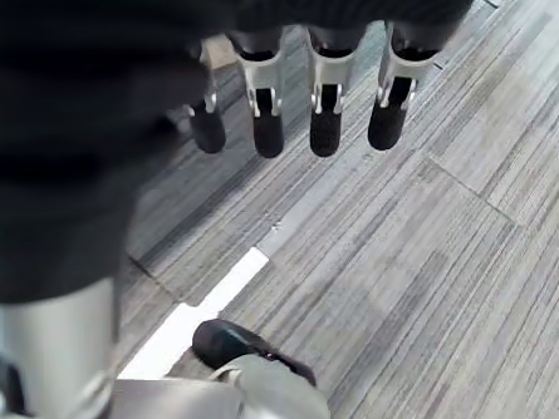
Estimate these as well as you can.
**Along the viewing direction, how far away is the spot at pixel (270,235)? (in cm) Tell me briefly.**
Approximately 66 centimetres.

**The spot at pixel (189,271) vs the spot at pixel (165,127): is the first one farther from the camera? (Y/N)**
Y.

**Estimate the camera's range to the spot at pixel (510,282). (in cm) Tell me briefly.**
Approximately 63 centimetres.

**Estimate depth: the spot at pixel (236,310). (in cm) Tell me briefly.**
About 61 centimetres from the camera.

